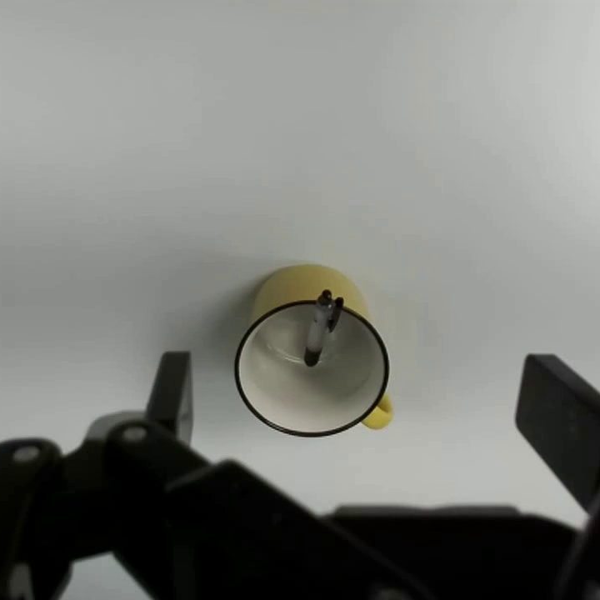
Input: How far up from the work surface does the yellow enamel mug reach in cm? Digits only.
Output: 9.0
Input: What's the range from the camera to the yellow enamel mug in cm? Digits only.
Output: 43.7
